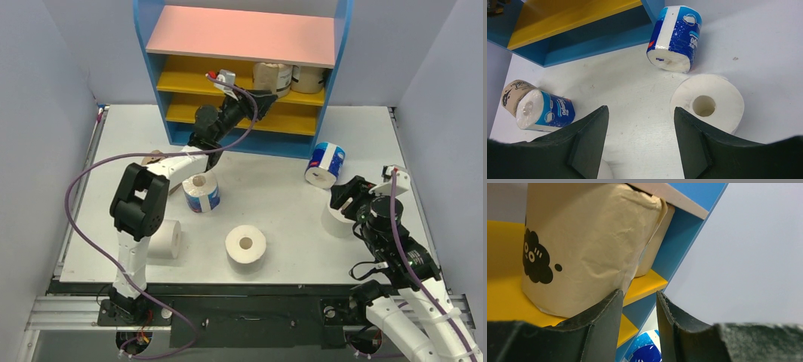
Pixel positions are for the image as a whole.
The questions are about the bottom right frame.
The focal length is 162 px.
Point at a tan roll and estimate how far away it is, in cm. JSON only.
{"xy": [583, 246], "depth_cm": 12.4}
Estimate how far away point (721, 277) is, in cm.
60.1
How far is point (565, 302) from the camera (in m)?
0.141
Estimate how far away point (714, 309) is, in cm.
64.0
